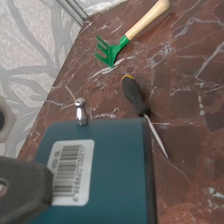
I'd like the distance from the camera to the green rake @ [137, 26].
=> ~39.7 centimeters.
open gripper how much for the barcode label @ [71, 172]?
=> ~1.6 centimeters.
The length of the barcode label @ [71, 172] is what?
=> ~2.7 centimeters.
